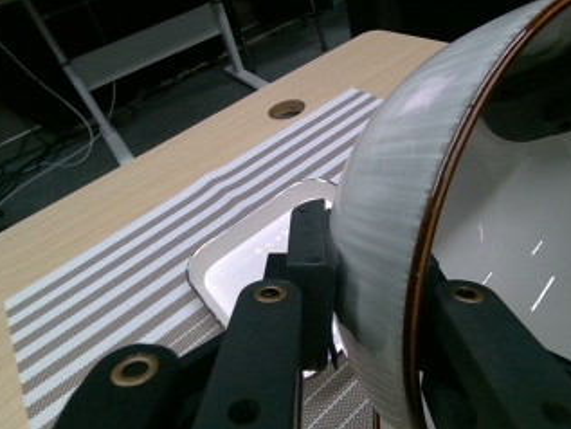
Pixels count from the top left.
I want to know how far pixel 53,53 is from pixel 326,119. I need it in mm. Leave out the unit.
1711
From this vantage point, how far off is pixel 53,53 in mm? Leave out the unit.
1714
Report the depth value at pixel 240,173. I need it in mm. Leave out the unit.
433
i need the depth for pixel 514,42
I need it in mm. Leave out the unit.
63
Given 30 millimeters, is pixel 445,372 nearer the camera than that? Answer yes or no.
no
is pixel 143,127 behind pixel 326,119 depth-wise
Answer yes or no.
yes
